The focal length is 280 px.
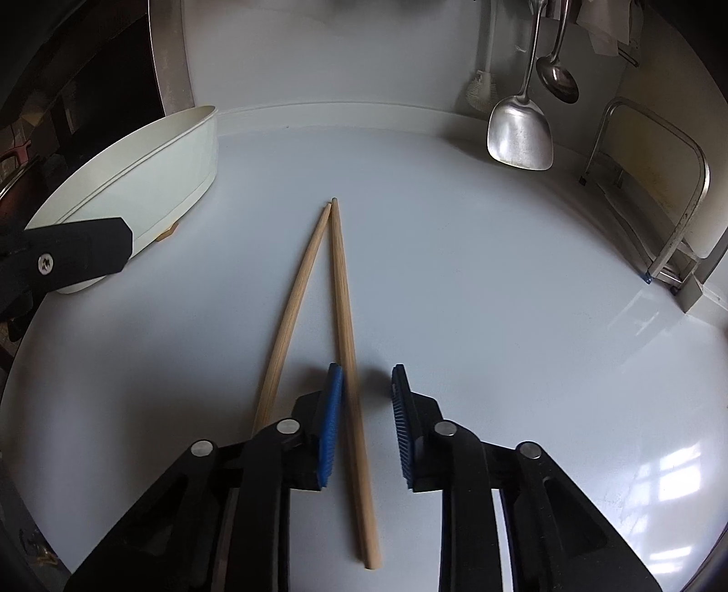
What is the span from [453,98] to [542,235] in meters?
0.26

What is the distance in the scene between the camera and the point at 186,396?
0.386ft

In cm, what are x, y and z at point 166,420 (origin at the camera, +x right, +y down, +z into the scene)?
(-10.3, 5.8, 10.8)

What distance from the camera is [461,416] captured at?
119 millimetres

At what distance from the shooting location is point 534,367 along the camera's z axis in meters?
0.13

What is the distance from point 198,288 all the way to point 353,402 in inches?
4.98

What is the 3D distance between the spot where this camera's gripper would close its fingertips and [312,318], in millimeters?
48

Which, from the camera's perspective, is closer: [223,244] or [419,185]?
[223,244]

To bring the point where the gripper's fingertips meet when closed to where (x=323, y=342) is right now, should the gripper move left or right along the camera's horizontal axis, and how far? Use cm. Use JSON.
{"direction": "left", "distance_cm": 2.3}

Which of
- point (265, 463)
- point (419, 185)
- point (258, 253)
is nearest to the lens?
point (265, 463)

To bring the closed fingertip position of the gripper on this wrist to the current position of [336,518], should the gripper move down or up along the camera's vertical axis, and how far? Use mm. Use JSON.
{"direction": "down", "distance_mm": 49}

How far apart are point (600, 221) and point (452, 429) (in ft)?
1.12

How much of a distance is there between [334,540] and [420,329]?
112 millimetres

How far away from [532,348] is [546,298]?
47 mm

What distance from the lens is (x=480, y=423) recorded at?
4.57 inches

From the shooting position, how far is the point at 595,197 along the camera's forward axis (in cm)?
28.4

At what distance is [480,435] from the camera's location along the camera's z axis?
11.3 cm

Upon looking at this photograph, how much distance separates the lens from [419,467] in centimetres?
6.7

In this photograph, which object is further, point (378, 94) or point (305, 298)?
point (378, 94)

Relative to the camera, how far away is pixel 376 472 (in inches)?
4.08

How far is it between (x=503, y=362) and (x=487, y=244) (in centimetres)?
9.9

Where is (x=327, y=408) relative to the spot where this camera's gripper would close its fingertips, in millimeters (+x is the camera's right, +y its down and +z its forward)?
(-14, -3, -41)

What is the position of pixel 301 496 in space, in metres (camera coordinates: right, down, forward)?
(-0.027, 0.078, 0.095)

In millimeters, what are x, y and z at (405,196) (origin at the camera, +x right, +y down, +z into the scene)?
(34, -98, 231)

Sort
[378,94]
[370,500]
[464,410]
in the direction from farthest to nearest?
[378,94], [464,410], [370,500]

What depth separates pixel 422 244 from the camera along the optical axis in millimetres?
191

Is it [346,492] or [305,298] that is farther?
[305,298]
